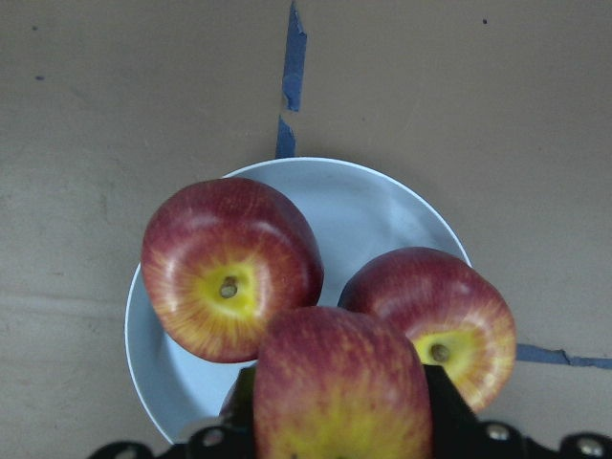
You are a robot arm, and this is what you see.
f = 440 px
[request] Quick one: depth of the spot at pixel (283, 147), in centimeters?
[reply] The camera is 23.1 centimeters from the spot at pixel (283, 147).
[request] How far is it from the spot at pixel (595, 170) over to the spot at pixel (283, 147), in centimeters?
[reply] Looks like 16.9 centimeters.
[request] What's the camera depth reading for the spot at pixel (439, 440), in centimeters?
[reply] Estimated at 11.7 centimeters.
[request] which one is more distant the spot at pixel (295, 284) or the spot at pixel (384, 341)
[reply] The farther one is the spot at pixel (295, 284).
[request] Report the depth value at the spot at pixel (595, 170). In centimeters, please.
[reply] Its depth is about 23.9 centimeters.
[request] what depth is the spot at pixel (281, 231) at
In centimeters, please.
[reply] 17.0 centimeters or so.
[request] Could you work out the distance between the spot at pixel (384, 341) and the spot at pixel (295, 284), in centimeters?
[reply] I get 5.4 centimeters.
